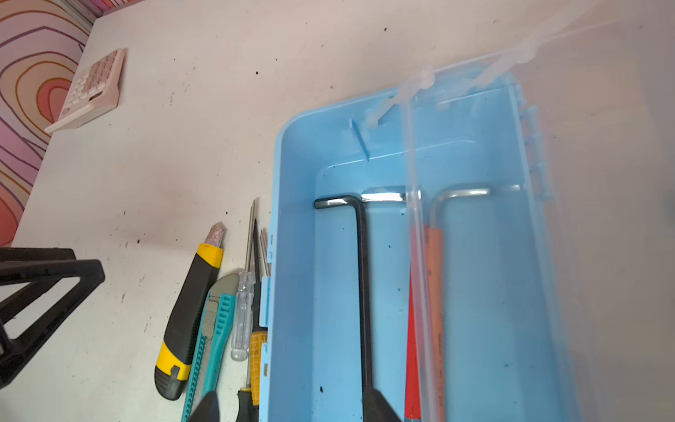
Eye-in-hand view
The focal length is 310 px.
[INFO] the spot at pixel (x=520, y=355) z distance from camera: 214mm.
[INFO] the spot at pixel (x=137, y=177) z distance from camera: 392mm.
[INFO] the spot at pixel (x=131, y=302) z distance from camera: 328mm.
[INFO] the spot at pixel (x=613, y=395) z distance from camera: 199mm.
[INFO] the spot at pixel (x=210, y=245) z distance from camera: 306mm.
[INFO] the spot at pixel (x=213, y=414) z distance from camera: 77mm.
